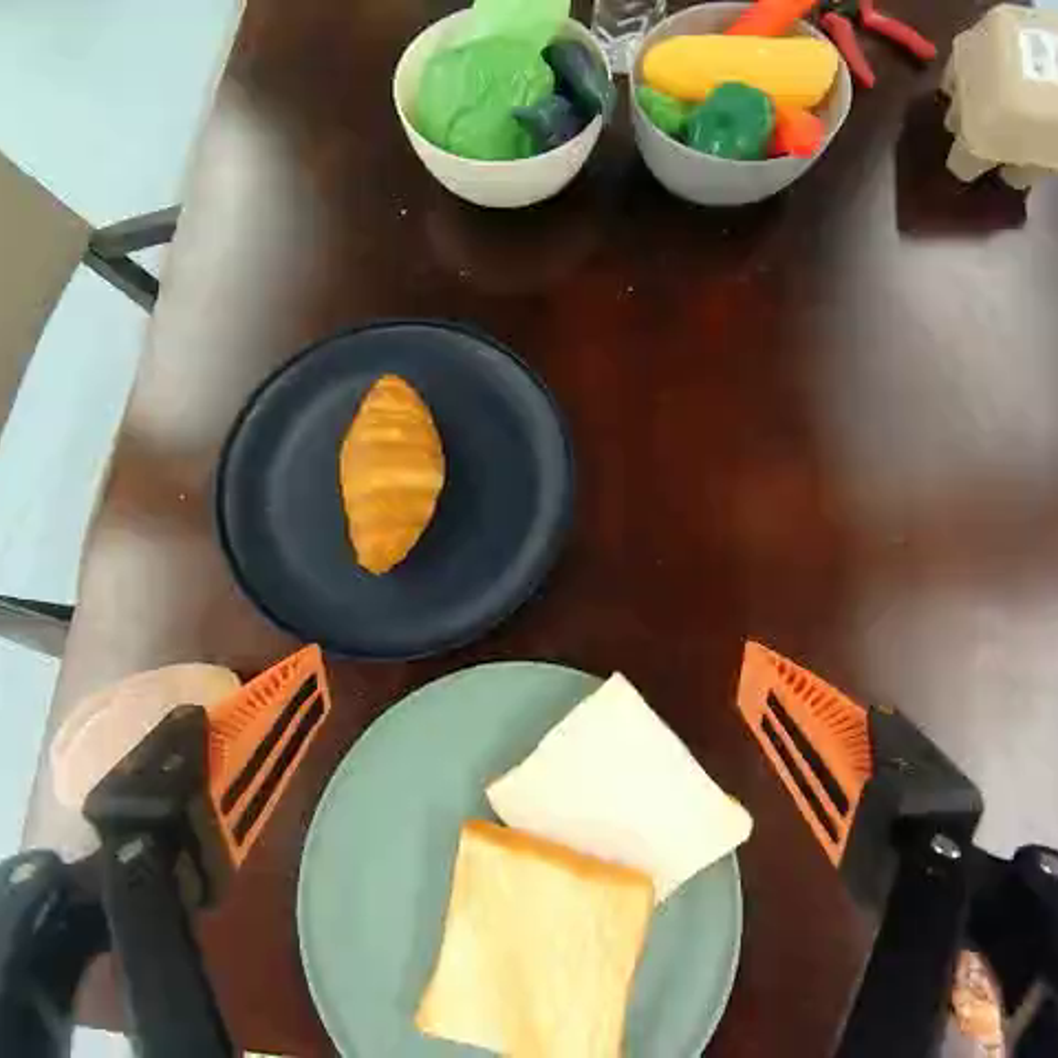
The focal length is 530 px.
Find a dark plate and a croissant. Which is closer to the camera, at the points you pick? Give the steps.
Dark plate: pixel (510, 488), depth ≈ 38.1 cm
Croissant: pixel (393, 470), depth ≈ 34.2 cm
Compare the depths: 34.2 < 38.1
Closer: croissant
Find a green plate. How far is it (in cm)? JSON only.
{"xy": [358, 882], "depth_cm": 31.8}
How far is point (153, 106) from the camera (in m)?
1.437
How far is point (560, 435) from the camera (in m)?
0.380
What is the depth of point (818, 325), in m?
0.409
